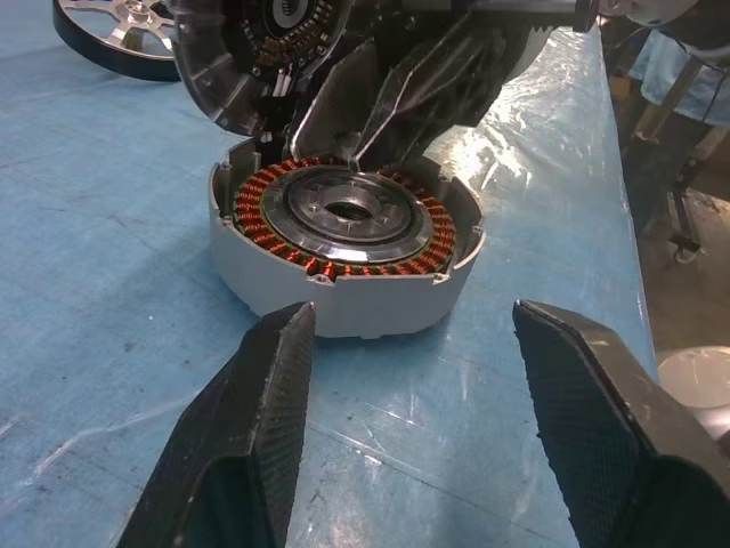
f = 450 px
**Determine whether the round silver-grey motor housing seen at x=342, y=246 or the point at x=179, y=263 is closer to the camera.**
round silver-grey motor housing seen at x=342, y=246

**What's the camera depth reading for the point at x=508, y=367 (cm)? Round it. Number only.**
15

**Can you measure the round silver-grey motor housing seen at x=342, y=246 to the point at x=240, y=210 (cm)? Round it. Number only.**
3

**The point at x=79, y=514 — depth (cm)? Round it. Number only.**
10

**Please compute the straight-line distance between the point at x=408, y=456 and the point at x=69, y=271. I need it in cm. Round it. Number only.**
12

**Judging from the image, how far is the point at x=428, y=339 from the point at x=179, y=263 (cm)? Round it. Number only.**
9

**Between the point at x=408, y=456 and the point at x=69, y=271, what's closest to the camera?**
point at x=408, y=456

**The point at x=240, y=210 is how far from the camera (cm)? Round it. Number only.**
14

